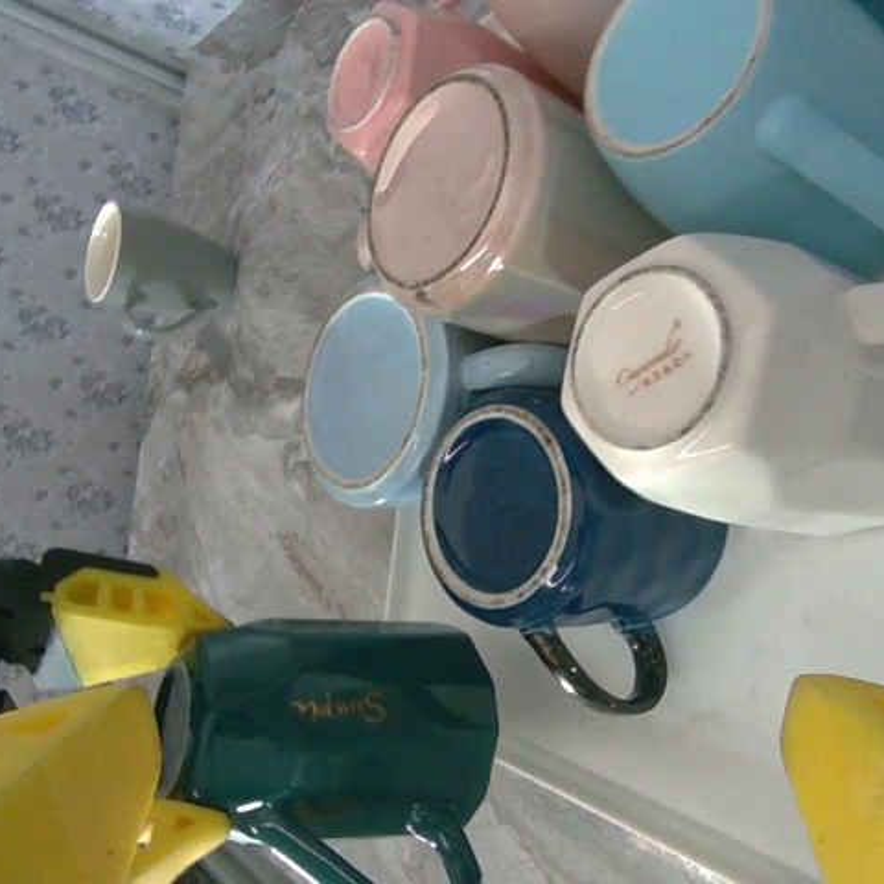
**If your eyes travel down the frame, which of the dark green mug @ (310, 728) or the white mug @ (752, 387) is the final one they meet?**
the dark green mug

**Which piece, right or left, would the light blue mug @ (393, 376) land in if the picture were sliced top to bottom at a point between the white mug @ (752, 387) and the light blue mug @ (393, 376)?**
left

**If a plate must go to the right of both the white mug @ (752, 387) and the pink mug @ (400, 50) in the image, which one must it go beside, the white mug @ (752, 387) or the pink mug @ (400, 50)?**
the white mug

